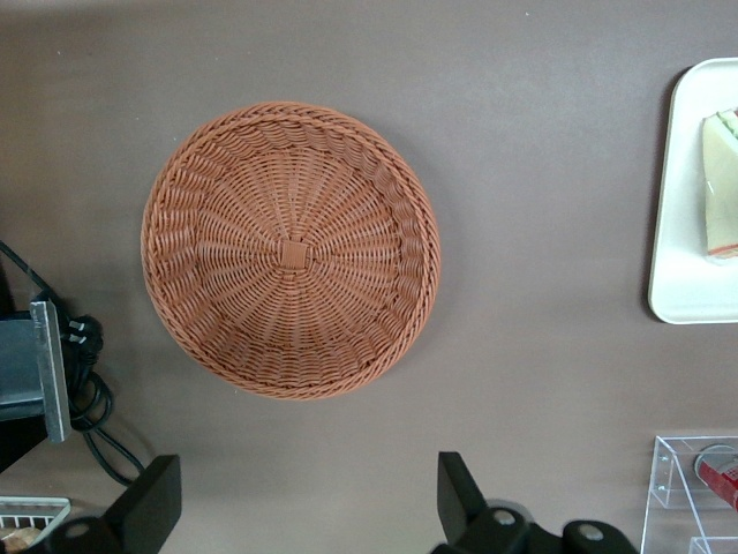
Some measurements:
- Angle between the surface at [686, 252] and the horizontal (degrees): 0 deg
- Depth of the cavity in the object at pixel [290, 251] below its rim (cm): 4.2 centimetres
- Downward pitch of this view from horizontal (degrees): 77 deg
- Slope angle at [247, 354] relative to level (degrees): 54 deg
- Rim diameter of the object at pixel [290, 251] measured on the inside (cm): 27.2 centimetres
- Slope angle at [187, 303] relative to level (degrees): 57 deg
